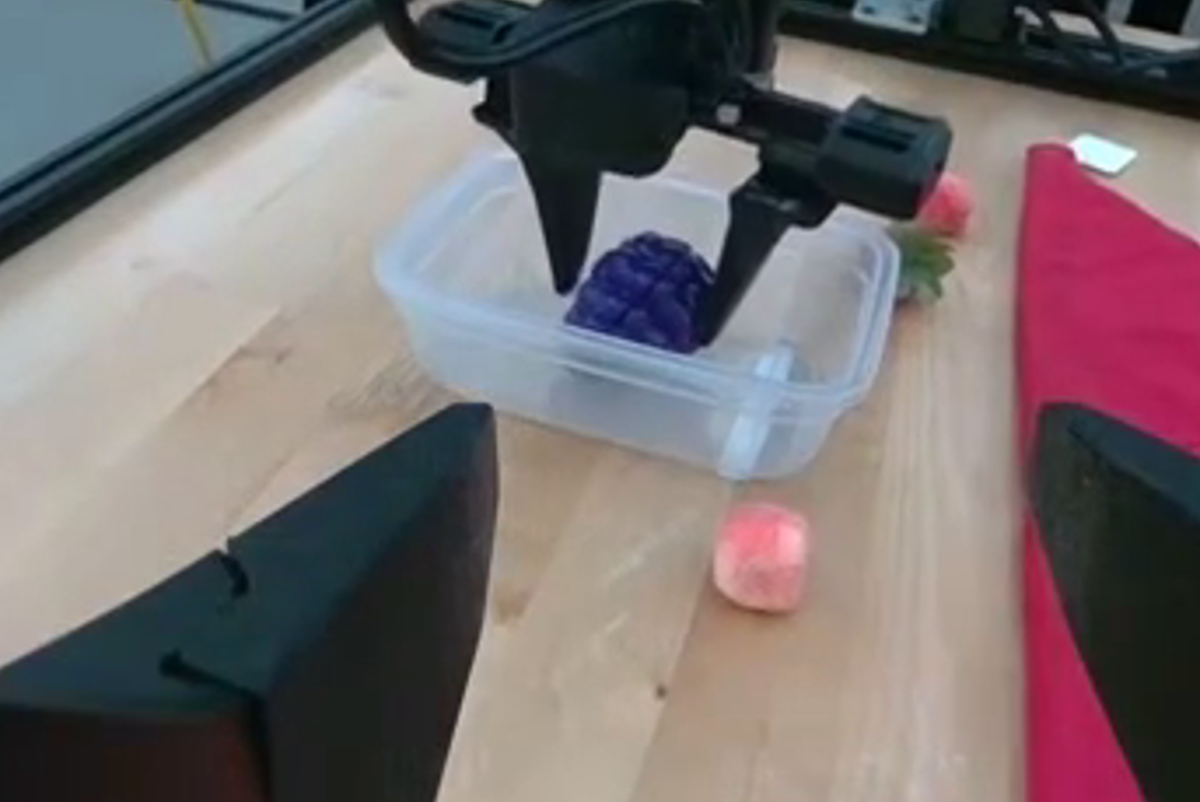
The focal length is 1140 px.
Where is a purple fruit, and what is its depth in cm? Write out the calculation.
Pixel: (648, 278)
Opposite edges: (589, 273), (698, 302)
Size in pixels = √((698 - 589)² + (302 - 273)²) = 113 px
Actual size ≈ 4.0 cm
Depth = focal length × actual size / size in pixels = 1140 × 4.0 / 113 = 40.4 cm
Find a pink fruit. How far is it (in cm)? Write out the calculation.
Pixel: (767, 534)
Opposite edges: (760, 506), (760, 611)
Size in pixels = 611 - 506 = 105 px
Actual size ≈ 3.0 cm
Depth = focal length × actual size / size in pixels = 1140 × 3.0 / 105 = 32.6 cm
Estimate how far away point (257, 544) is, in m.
0.08
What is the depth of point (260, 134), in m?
0.56
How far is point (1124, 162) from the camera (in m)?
0.64
